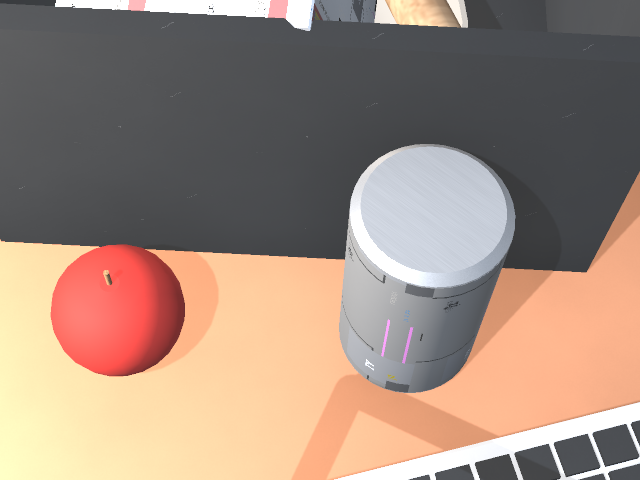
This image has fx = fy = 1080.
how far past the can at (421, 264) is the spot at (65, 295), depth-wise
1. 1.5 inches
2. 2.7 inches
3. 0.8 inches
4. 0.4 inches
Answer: 2. 2.7 inches
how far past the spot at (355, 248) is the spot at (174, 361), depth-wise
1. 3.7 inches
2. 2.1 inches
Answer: 1. 3.7 inches
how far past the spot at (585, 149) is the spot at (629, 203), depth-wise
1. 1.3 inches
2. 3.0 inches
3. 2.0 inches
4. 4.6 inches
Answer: 4. 4.6 inches
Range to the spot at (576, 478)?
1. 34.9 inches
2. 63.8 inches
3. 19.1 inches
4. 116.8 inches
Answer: 3. 19.1 inches
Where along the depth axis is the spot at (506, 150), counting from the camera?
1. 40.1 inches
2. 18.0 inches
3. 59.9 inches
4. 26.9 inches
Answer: 2. 18.0 inches
